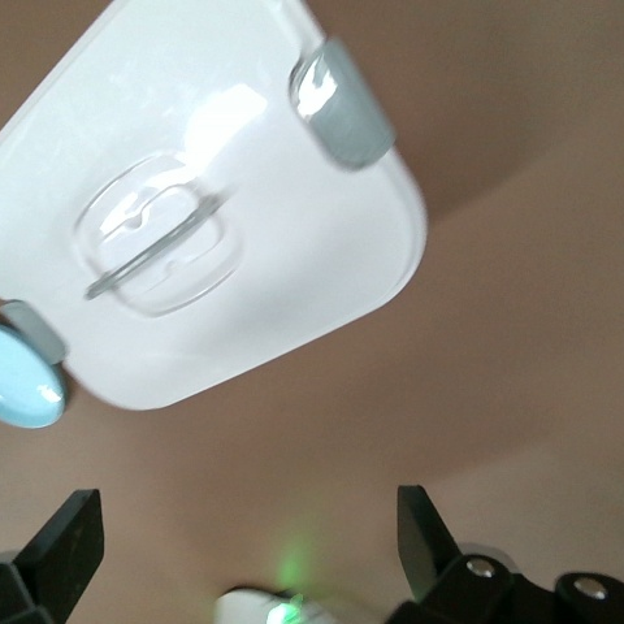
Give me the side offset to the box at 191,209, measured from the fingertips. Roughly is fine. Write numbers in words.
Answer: five centimetres to the left
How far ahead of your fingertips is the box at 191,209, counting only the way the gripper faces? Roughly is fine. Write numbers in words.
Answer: eighteen centimetres
